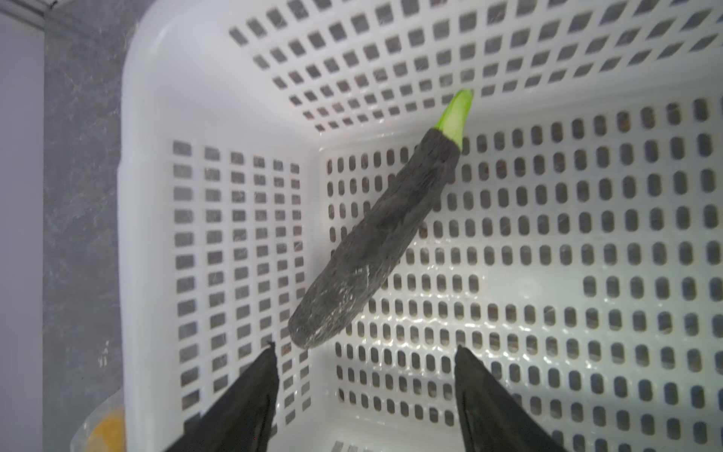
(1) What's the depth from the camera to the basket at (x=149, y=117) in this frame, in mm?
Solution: 115 mm
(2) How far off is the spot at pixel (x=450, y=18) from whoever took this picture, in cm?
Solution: 10.0 cm
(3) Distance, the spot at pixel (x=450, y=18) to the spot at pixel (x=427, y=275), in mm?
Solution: 129 mm
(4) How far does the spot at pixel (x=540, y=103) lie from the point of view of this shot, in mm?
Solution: 140 mm
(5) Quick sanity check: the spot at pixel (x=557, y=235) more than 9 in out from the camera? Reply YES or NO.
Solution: NO
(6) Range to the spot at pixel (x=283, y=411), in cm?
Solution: 16.7 cm
